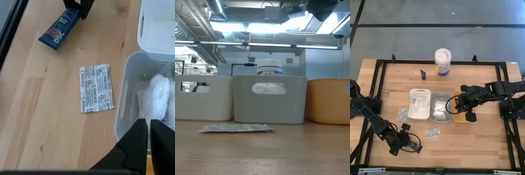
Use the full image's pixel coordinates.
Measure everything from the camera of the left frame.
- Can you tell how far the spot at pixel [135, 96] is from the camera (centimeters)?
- The depth of the spot at pixel [135, 96] is 31.2 cm.
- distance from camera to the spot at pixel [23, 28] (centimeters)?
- The camera sees the spot at pixel [23, 28] at a depth of 48.0 cm.
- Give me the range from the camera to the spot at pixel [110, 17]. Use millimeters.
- The estimated depth of the spot at pixel [110, 17] from the camera is 437 mm.
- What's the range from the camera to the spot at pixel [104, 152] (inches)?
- The range from the camera to the spot at pixel [104, 152] is 12.7 in.
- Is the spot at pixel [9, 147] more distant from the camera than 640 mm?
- no
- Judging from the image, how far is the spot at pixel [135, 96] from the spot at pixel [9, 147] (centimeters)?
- In the real scene, the spot at pixel [135, 96] and the spot at pixel [9, 147] are separated by 22.3 cm, point to point.
